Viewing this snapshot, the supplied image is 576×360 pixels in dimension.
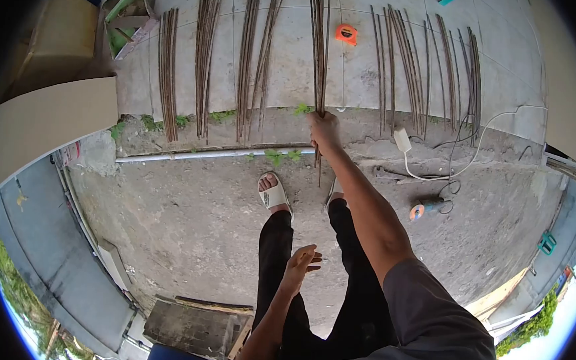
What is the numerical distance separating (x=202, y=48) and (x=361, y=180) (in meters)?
0.724

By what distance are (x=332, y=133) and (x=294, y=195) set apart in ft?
1.730

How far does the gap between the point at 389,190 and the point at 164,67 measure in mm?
1173

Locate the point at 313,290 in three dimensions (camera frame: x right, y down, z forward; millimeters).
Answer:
(167, 748, 1224)

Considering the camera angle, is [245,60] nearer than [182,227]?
Yes

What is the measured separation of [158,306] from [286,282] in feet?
5.734

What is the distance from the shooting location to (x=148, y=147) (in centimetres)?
81.7

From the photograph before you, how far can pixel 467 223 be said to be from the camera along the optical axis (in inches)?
38.20

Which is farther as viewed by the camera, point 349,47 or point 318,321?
point 318,321

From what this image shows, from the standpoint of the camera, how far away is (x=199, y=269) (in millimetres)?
1180

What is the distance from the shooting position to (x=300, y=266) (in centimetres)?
49.1

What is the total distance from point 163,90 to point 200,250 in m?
0.915

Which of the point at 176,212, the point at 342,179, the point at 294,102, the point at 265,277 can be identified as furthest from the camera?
the point at 176,212

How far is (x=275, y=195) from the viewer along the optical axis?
877 millimetres

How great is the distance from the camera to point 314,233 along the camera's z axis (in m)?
1.032

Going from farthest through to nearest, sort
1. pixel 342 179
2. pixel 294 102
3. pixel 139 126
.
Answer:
pixel 139 126 > pixel 294 102 > pixel 342 179

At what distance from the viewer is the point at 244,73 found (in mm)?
661

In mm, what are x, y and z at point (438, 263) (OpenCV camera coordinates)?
(1136, 634, 1138)

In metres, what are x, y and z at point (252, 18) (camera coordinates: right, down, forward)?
(-0.135, -0.591, 0.568)

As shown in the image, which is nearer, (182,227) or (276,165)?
(276,165)

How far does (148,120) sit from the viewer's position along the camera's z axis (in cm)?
73.5

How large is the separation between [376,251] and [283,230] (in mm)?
453

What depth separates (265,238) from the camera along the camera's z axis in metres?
0.758
